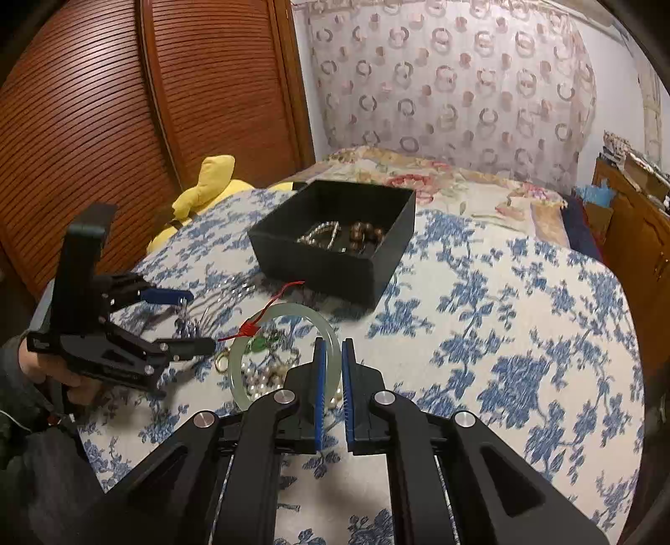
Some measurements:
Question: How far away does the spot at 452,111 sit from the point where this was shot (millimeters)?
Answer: 1468 mm

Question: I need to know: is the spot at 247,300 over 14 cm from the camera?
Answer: Yes

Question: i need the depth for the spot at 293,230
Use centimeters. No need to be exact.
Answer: 29 cm

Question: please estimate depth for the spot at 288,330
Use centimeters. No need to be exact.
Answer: 21 cm

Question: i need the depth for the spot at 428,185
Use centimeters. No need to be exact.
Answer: 105 cm

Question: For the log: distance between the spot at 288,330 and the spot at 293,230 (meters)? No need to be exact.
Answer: 0.13 m

